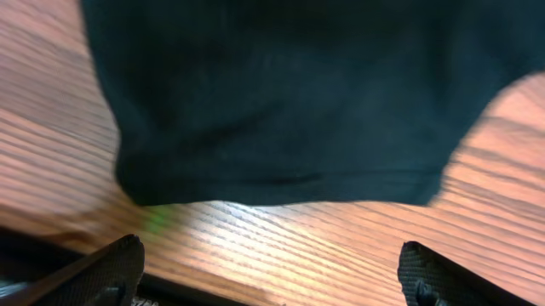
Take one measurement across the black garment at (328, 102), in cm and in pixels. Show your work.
True size ≈ 16.2 cm
Endpoints: (108, 102), (487, 102)
Size in the image = 487 − 108 = 379 px
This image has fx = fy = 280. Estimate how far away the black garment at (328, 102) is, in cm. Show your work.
Distance = focal length × true size ÷ size in the image = 280 × 16.2 ÷ 379 = 12.0 cm
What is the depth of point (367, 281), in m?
0.183
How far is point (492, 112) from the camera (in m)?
0.120
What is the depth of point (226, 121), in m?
0.122
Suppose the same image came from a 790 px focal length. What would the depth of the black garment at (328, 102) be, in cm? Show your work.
Distance = focal length × true size ÷ size in the image = 790 × 16.2 ÷ 379 = 33.8 cm
